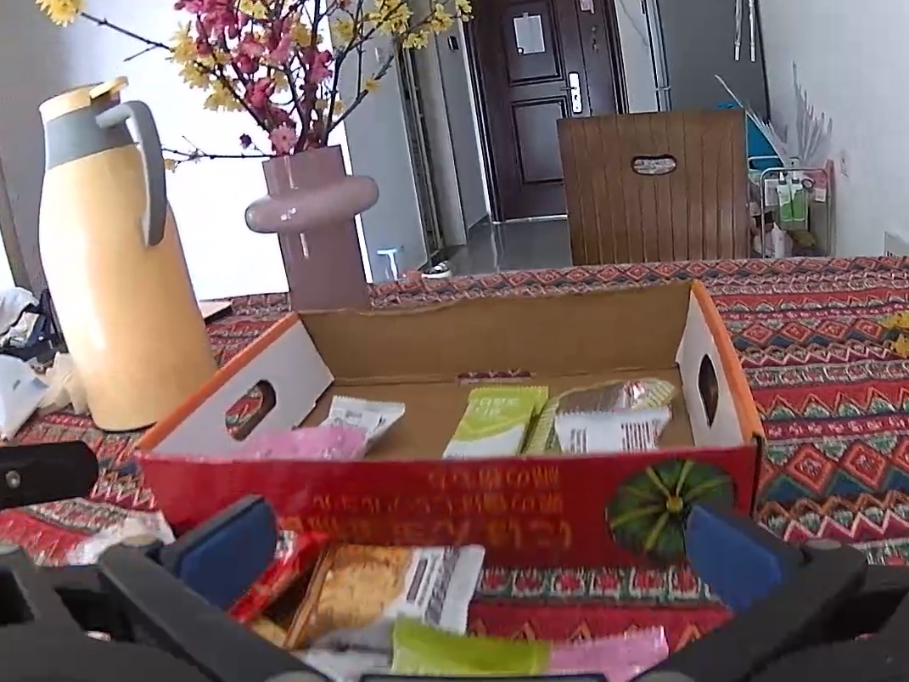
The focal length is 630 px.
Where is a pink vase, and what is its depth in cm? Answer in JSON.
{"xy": [310, 207], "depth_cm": 61.6}
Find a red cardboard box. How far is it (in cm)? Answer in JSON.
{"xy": [535, 510], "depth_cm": 27.5}
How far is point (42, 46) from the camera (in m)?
2.876
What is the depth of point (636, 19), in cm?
401.8
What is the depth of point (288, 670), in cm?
5.9
